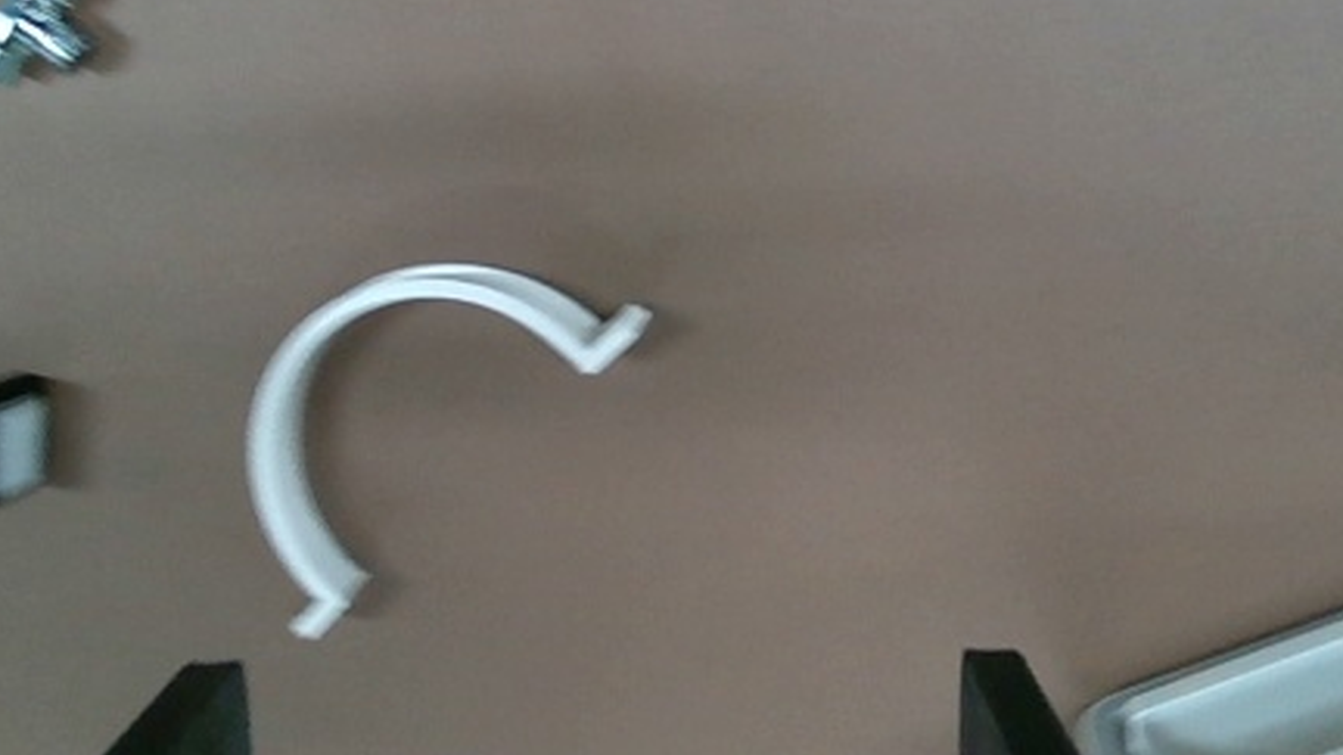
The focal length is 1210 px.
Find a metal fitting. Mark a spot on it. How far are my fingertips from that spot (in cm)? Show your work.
Where the fingertips would meet: pixel (612, 680), depth ~ 16.4 cm
Metal fitting: pixel (32, 26), depth ~ 46.1 cm
Forward = object depth - fingertip depth = 46.1 - 16.4 = 29.7 cm
Right of the fingertips ~ -24.2 cm
Down from the fingertips ~ -13.9 cm
Distance = sqrt(forward**2 + right**2 + down**2) = sqrt(29.7**2 + (-24.2)**2 + (-13.9)**2) = 40.8 cm
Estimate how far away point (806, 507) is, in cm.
48.1
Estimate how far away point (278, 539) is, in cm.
48.5
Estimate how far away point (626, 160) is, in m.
0.460
